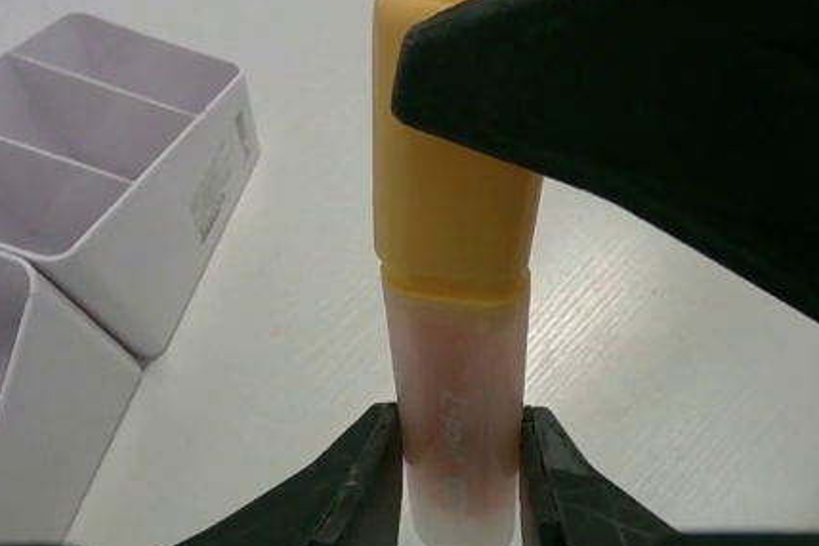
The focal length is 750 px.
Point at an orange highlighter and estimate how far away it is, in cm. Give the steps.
Pixel: (455, 212)
Endpoints: (382, 263), (528, 261)
Size in the image = sqrt((528 - 382)^2 + (263 - 261)^2) = 146 px
Actual size: about 2.2 cm
Distance = focal length * actual size / size in the image = 750 * 2.2 / 146 = 11.3 cm
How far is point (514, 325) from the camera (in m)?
0.120
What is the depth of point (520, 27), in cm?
7.3
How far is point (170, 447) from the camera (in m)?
0.377
